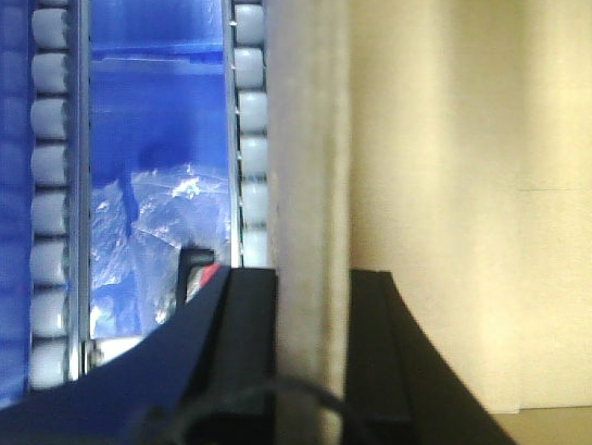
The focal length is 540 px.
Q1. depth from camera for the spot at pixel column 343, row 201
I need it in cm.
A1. about 7.6 cm

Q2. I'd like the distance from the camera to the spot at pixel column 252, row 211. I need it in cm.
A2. about 40.2 cm

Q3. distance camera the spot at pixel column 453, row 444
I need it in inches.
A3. about 2.8 in

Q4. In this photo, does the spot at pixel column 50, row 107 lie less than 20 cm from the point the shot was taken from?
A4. no

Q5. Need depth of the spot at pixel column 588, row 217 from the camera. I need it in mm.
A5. about 334 mm

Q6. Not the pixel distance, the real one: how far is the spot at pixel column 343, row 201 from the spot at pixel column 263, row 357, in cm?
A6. about 3.0 cm

